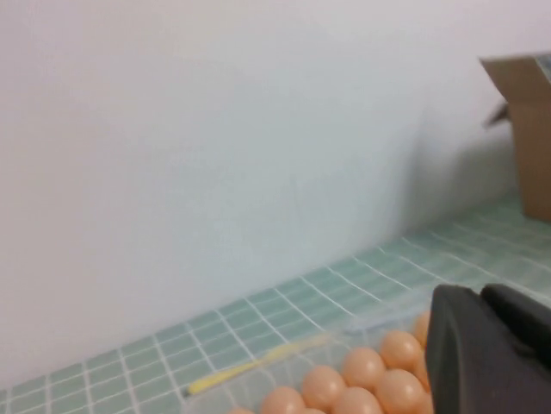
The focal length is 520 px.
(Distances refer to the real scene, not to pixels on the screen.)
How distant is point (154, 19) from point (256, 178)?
254mm

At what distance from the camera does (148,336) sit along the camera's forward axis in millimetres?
784

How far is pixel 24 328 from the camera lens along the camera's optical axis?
0.698m

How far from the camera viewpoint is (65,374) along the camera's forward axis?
74.0 cm

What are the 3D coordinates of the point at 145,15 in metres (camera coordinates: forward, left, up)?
(0.648, 0.161, 0.241)

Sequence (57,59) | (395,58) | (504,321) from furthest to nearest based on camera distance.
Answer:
1. (395,58)
2. (57,59)
3. (504,321)

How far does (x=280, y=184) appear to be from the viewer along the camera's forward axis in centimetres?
79.1

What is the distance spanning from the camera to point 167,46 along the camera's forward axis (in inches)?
26.32

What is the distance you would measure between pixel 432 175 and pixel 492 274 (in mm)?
234

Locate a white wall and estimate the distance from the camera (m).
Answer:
[215, 156], 0.737 m

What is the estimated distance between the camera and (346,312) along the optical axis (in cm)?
71.8

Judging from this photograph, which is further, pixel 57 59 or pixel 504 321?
pixel 57 59

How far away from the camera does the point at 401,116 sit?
85.1cm

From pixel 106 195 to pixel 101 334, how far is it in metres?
0.202

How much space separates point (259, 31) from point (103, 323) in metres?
0.458

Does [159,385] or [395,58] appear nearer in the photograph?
[159,385]

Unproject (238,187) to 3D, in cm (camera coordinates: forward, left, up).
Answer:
(76.4, 5.8, 3.6)

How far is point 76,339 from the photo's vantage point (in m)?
0.731
